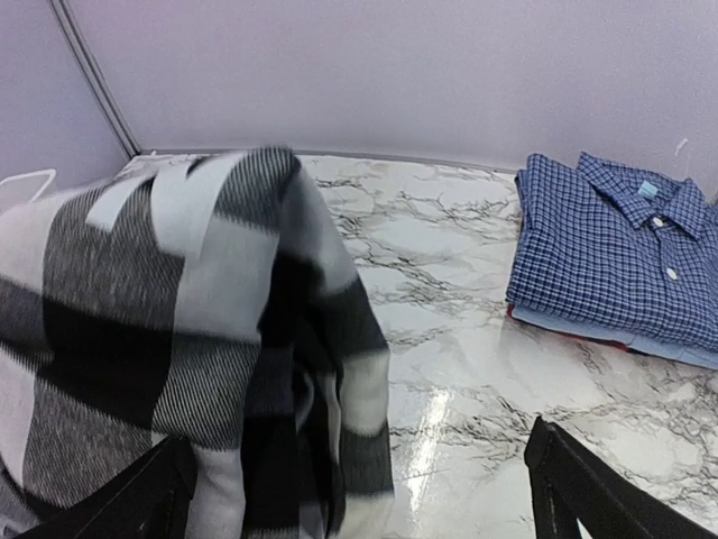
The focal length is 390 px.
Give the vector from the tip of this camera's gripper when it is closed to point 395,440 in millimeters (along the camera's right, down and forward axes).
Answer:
(39, 103, 225)

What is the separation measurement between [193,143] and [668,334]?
84.3cm

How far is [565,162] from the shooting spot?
493 millimetres

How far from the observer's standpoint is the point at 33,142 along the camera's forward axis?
580 millimetres

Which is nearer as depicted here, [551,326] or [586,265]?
[586,265]

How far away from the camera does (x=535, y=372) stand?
1.089ft

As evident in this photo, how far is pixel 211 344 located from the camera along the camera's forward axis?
0.084 meters

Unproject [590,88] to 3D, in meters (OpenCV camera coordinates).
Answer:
(0.311, -0.230, 0.395)

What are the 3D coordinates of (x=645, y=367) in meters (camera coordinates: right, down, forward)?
(0.301, 0.103, 0.304)

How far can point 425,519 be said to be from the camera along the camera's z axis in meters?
0.267

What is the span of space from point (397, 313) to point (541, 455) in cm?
31.6

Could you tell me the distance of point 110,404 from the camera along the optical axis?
0.083 m

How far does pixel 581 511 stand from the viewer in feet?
0.213

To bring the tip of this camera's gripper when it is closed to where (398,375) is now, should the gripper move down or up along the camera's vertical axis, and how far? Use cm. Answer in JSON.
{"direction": "down", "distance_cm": 5.2}

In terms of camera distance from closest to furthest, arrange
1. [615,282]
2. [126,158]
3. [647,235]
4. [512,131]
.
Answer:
1. [615,282]
2. [647,235]
3. [512,131]
4. [126,158]

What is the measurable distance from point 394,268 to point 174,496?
378 mm

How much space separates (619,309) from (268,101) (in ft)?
1.918

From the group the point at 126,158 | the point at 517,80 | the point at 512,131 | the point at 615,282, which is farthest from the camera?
the point at 126,158

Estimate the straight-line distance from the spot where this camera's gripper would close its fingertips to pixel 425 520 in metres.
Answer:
0.241

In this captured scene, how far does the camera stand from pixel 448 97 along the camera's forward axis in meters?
0.492

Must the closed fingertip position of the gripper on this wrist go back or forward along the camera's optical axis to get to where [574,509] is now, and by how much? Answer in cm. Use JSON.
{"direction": "back", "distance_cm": 2.6}

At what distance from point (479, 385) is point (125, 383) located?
1.050 feet

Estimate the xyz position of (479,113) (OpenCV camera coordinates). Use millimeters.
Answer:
(182, -214, 494)

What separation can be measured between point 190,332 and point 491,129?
0.531m

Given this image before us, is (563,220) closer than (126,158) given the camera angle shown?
Yes

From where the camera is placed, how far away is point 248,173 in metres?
0.078

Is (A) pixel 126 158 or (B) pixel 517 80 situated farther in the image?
(A) pixel 126 158
